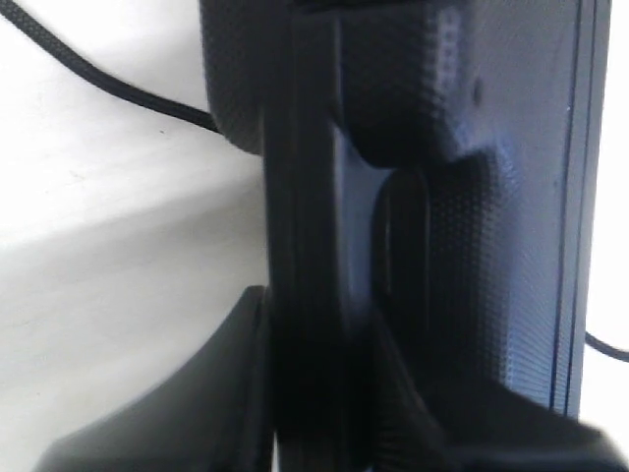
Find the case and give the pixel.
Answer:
(472, 198)

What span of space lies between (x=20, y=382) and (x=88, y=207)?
0.278 feet

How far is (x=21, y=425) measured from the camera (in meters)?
0.22

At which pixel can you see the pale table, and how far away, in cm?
[117, 247], 22.1 cm

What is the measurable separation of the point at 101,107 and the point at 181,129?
0.03 metres

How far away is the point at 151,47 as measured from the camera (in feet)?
0.69

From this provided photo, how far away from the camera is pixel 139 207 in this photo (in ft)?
0.72

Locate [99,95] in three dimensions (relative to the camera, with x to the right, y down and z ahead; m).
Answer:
(-0.091, -0.050, 0.207)

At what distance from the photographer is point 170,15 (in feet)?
0.69

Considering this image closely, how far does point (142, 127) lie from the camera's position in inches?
8.46

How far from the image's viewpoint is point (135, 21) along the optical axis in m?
0.21

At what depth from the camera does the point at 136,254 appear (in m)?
0.22

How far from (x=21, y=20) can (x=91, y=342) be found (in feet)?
0.46

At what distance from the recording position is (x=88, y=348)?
22.6 centimetres

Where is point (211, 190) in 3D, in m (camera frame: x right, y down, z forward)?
(-0.048, -0.011, 0.229)

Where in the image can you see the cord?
(99,77)

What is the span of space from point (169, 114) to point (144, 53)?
0.03m
